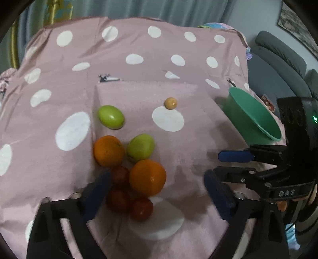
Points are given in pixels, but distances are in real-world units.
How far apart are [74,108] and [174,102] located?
204mm

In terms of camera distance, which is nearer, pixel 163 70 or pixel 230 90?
pixel 230 90

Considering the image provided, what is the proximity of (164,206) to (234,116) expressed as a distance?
234mm

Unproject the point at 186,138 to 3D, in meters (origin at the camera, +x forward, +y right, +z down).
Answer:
(0.229, 0.053, 0.003)

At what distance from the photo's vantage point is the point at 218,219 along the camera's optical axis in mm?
120

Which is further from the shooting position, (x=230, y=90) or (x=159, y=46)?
(x=159, y=46)

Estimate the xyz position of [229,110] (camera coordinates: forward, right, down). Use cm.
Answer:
(25.5, 17.2, -6.1)

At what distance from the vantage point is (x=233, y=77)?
0.533 metres

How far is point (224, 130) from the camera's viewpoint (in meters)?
0.237

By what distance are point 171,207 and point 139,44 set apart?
1.814 ft

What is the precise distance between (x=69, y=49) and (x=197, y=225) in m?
0.603

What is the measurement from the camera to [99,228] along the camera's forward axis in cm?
8.8

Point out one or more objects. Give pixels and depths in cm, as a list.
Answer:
- round orange (147, 178): 12.7 cm

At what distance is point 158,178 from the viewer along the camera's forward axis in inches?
5.18

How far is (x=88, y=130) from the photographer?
0.507 ft

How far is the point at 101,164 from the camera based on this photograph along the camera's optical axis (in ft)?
0.460

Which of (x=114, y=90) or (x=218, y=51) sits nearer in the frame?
(x=114, y=90)

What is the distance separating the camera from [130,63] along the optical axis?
0.383 meters
